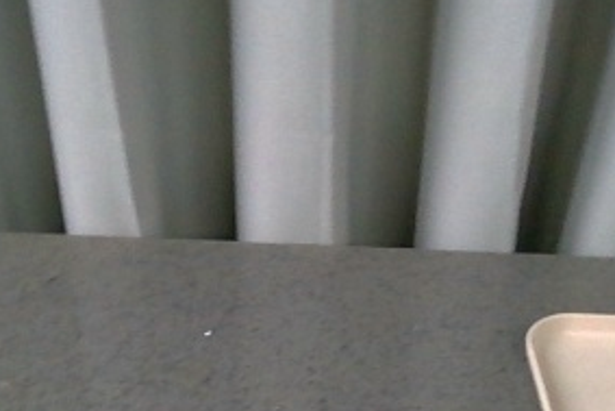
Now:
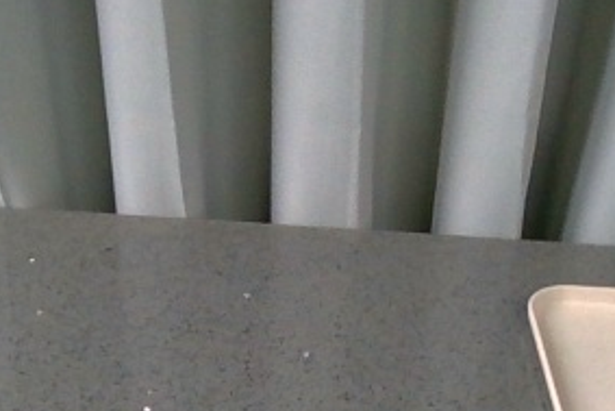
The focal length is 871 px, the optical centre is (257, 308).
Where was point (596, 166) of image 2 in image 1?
[598, 172]
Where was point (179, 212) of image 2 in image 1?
[133, 230]
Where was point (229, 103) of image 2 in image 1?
[184, 108]
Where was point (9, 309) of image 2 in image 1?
out of view
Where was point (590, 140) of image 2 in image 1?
[590, 143]
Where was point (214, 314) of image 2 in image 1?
[170, 359]
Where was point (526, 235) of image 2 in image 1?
[520, 248]
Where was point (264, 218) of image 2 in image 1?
[228, 233]
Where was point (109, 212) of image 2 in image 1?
[55, 231]
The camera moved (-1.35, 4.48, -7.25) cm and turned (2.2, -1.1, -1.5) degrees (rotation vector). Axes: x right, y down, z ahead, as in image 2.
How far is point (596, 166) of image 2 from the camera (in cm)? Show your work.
In image 1: (598, 172)
Lens distortion: small
Corrected for the turn = (598, 172) rotated by (-2.2, 1.1, 1.5) degrees = (619, 214)
Disparity in y = 214 − 166 = 48 px
Pixels from centre = 214 − 308 = -94 px
Depth = (focal length × move down − pixels from centre × move ahead) / disparity = (871 × 4.48 − (-94) × (-7.25)) / 48 = (3902.08 − 681.5) / 48 = 3220.58 / 48 = 67.1 cm
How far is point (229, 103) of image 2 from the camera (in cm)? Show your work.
In image 1: (184, 108)
Lens distortion: small
Corrected for the turn = (184, 108) rotated by (-2.2, 1.1, 1.5) degrees = (206, 142)
Disparity in y = 142 − 103 = 39 px
Pixels from centre = 142 − 308 = -166 px
Depth = (focal length × move down − pixels from centre × move ahead) / disparity = (871 × 4.48 − (-166) × (-7.25)) / 39 = (3902.08 − 1203.5) / 39 = 2698.58 / 39 = 69.2 cm
